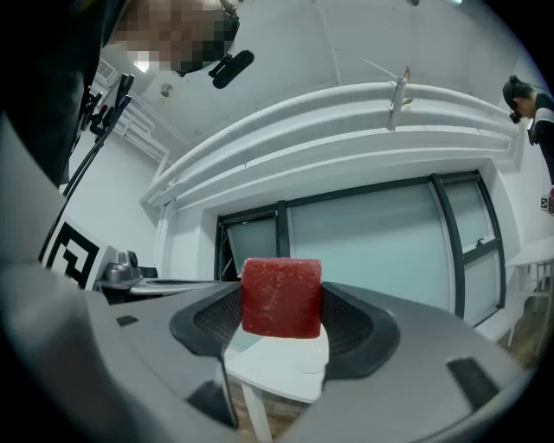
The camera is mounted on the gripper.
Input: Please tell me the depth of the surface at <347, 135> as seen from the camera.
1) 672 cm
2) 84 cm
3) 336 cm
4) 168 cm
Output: 2) 84 cm
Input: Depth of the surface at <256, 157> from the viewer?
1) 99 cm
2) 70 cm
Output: 1) 99 cm
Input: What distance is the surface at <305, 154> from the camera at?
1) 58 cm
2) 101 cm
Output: 2) 101 cm
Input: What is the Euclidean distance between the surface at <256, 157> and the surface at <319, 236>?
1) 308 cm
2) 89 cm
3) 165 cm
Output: 2) 89 cm
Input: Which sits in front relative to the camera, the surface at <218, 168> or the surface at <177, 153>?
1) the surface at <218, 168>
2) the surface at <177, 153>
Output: 1) the surface at <218, 168>
